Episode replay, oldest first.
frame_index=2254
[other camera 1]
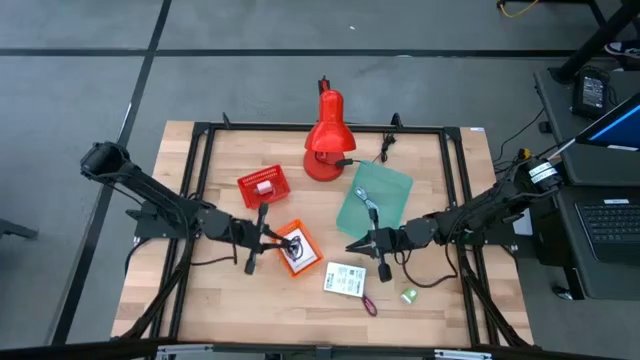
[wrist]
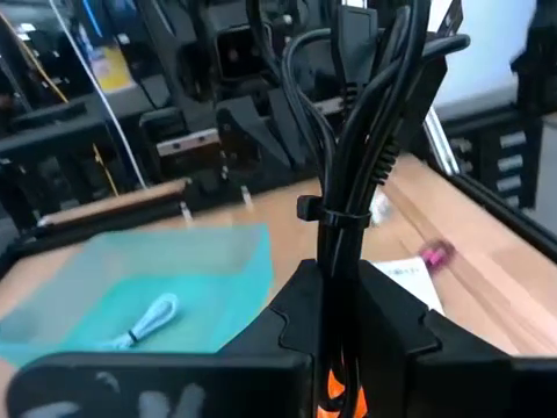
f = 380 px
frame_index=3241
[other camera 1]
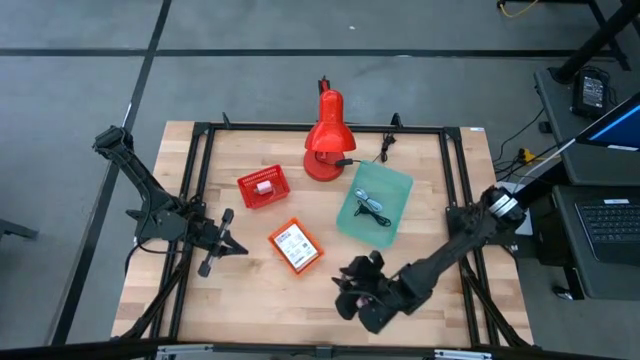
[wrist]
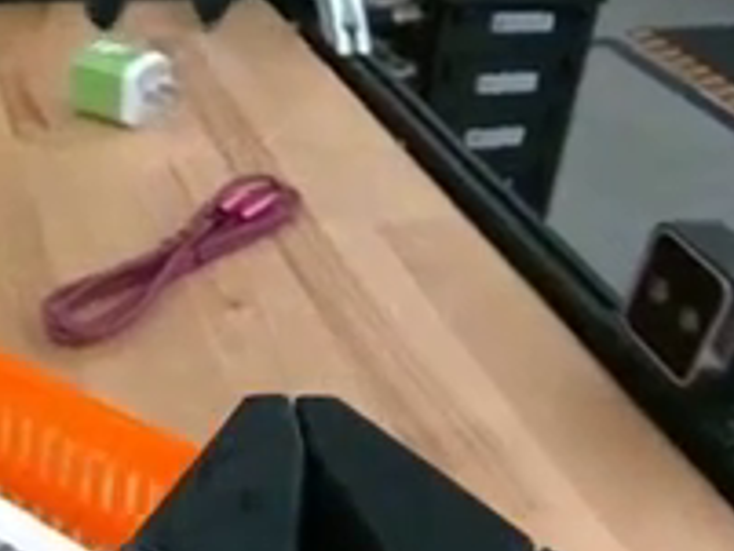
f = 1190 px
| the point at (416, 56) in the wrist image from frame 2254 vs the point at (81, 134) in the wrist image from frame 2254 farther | the point at (81, 134) in the wrist image from frame 2254 |
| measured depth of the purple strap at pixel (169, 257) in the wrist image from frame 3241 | 47 centimeters |
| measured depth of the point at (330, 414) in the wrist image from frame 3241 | 10 centimeters |
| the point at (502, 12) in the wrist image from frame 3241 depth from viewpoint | 84 centimeters |
